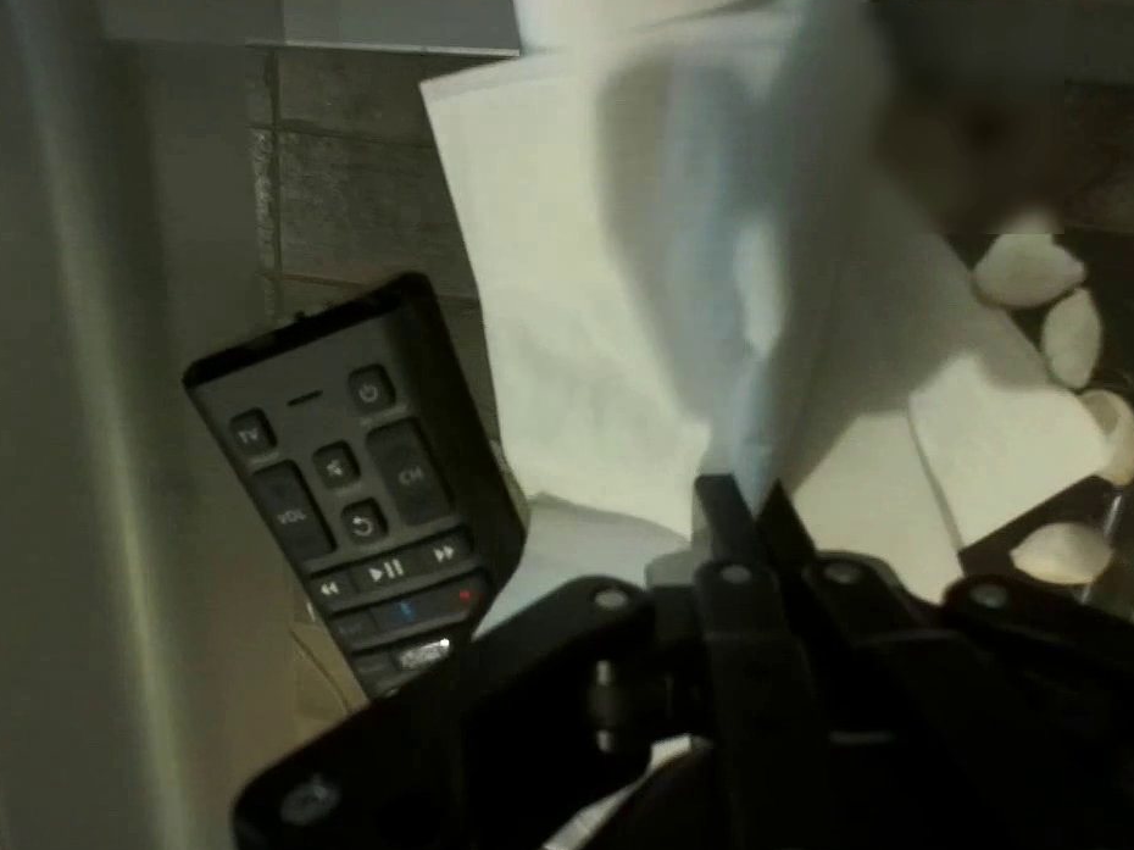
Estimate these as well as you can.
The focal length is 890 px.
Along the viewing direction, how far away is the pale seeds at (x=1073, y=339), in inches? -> 8 inches
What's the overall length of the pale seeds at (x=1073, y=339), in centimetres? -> 2 centimetres
